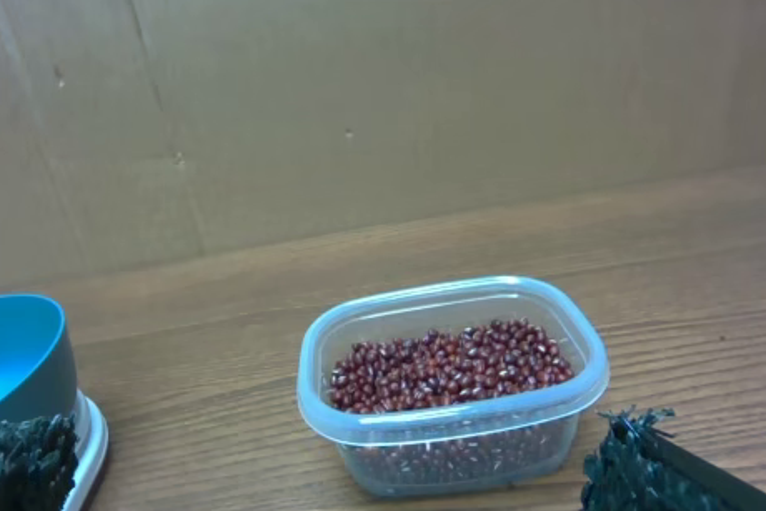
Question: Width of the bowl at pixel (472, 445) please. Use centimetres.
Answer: 15.2 cm

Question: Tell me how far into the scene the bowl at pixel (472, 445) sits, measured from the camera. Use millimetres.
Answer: 263 mm

